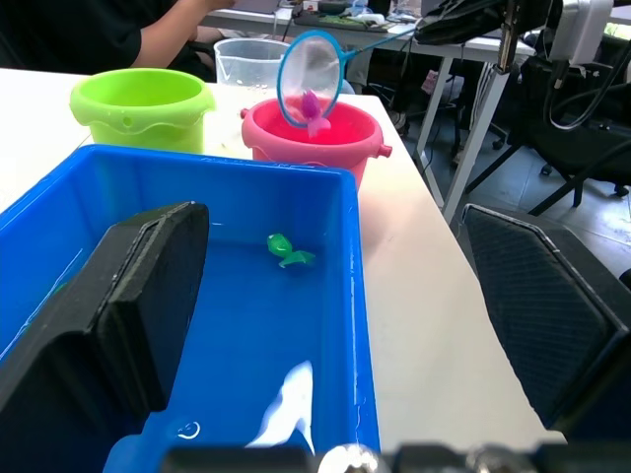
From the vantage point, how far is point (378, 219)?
1.233ft

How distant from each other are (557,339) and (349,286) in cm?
12.3

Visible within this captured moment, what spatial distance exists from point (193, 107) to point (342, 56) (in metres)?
0.13

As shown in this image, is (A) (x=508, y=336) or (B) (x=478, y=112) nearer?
(A) (x=508, y=336)

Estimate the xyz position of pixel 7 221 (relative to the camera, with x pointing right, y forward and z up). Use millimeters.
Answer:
(-157, 194, 6)

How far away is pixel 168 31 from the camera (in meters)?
0.88

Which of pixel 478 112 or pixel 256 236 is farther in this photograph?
pixel 478 112

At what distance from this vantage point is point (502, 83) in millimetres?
1155

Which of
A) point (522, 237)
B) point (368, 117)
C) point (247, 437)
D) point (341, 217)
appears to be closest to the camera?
point (522, 237)

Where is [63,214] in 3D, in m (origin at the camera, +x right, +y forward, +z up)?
(-0.157, 0.238, 0.012)

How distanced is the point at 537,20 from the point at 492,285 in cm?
32.6

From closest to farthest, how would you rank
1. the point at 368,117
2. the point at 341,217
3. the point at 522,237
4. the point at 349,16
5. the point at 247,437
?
the point at 522,237, the point at 247,437, the point at 341,217, the point at 368,117, the point at 349,16

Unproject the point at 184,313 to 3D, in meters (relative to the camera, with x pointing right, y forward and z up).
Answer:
(-0.026, 0.078, -0.016)

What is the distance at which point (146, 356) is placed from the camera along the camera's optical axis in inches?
2.44

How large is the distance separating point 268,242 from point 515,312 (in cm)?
22.4

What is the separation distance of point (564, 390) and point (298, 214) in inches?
8.84

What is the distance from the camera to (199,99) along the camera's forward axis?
1.054 ft

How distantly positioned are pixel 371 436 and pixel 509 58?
33.9cm

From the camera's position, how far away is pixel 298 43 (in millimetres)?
284

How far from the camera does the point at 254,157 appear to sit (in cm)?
30.2

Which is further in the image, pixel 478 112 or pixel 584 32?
pixel 478 112

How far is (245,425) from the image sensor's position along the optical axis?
0.18 m

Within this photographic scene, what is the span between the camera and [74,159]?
25.0 cm
